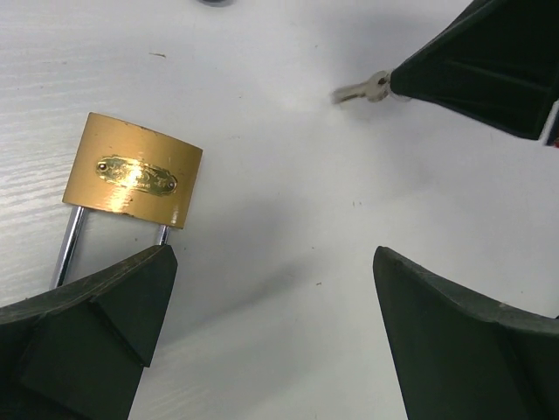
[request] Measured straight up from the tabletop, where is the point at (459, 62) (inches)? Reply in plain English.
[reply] It's 3.8 inches up.
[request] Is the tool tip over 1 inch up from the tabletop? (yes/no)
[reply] Yes
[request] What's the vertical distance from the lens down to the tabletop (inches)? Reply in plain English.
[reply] The camera is at 7.7 inches.
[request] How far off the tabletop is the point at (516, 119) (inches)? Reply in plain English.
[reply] Its height is 4.3 inches.
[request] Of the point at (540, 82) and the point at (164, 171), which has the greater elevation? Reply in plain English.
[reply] It's the point at (540, 82).
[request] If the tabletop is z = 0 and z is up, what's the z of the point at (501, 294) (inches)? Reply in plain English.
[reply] It's 0.0 inches up.
